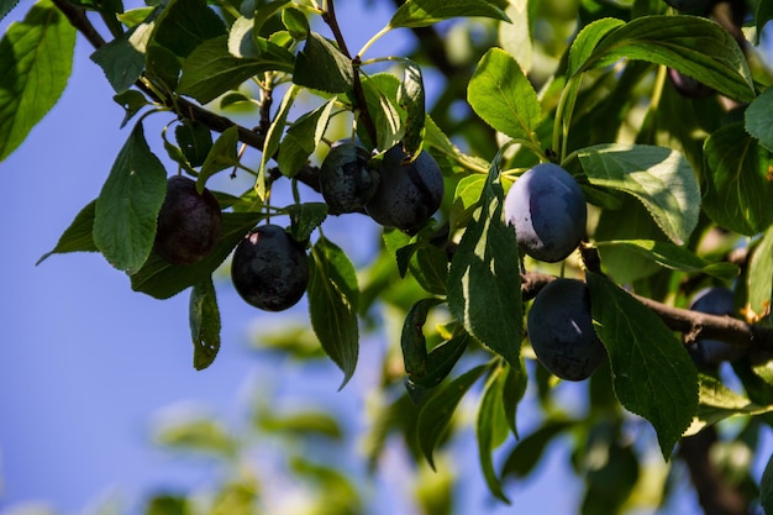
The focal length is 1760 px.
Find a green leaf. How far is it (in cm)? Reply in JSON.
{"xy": [488, 274], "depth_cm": 67.6}
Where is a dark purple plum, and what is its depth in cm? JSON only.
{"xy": [564, 330], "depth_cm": 72.9}
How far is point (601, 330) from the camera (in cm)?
72.1
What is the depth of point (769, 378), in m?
0.847
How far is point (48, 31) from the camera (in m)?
0.809
